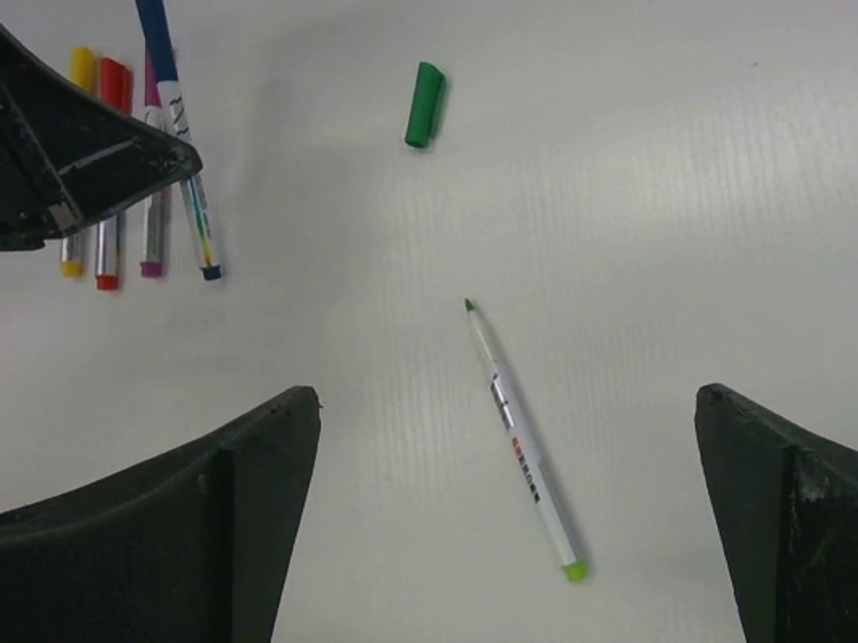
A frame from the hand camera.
- From the wrist camera, does the green cap at (576, 572) show up left or right of the gripper? Tell me briefly.
- Right for the green cap at (576, 572).
- is the purple cap at (150, 74) on the gripper's right side
- No.
- Is the fingertip distance to the yellow cap at (83, 58) shorter than 890 mm?
- Yes.
- What forward advance puts the fingertips level with the purple cap at (150, 74)? Tell me briefly.
- 264 mm in the pointing direction.
- What's the distance to the green cap at (576, 572) from the camera position? Tell me briefly.
- Around 271 mm.
